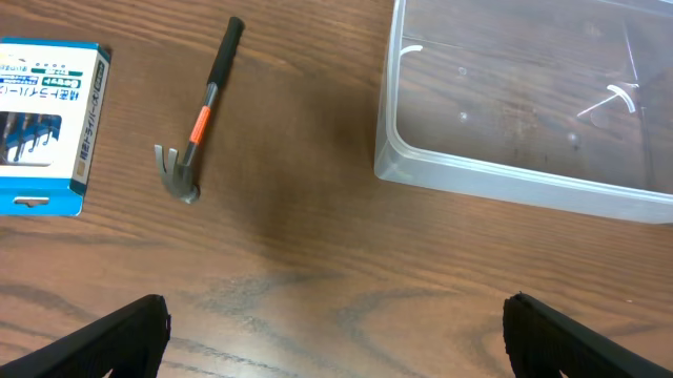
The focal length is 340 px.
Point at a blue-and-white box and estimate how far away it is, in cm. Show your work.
Position in the image: (53, 69)
Edge pixels: (55, 41), (55, 214)
Span in the image = 214 - 41 = 173 px
Actual span ~ 14.9 cm
Distance from the camera = focal length * actual span / span in the image = 340 * 14.9 / 173 = 29.3 cm
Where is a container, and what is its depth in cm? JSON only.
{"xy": [527, 106], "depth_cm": 35.7}
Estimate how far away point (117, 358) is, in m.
0.075
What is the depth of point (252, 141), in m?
0.312
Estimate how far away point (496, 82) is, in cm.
36.0
